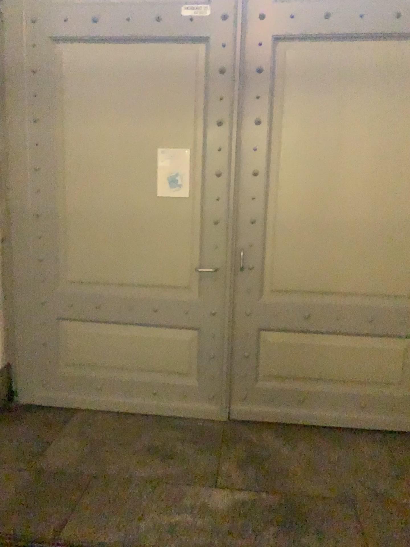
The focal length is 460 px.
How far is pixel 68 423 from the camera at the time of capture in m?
3.10

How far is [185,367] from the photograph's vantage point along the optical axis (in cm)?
312

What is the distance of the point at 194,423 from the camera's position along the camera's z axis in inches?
122

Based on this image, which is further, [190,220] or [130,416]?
[130,416]

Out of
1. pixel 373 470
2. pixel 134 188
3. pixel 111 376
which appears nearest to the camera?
pixel 373 470

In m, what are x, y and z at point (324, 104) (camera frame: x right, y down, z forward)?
(0.74, -1.00, 2.81)

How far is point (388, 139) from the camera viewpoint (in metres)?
2.80

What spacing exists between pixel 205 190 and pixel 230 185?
17cm

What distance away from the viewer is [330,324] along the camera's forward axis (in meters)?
3.01

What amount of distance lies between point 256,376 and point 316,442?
555 millimetres

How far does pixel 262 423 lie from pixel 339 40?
2477 mm

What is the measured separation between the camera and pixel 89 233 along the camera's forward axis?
3.07 m

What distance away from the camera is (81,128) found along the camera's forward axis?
297 centimetres

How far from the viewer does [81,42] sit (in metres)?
2.89

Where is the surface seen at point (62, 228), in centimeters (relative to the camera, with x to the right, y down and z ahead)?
(-96, -26, 308)

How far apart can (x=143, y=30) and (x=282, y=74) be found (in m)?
0.90

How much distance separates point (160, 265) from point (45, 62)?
58.7 inches

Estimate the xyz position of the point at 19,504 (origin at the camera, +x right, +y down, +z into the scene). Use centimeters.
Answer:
(-93, 118, 229)

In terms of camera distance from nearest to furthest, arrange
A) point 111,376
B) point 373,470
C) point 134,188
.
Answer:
1. point 373,470
2. point 134,188
3. point 111,376

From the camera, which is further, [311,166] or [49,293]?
[49,293]

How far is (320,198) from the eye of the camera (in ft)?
9.51

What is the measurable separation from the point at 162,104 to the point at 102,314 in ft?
4.72

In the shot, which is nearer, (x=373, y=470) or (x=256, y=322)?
(x=373, y=470)
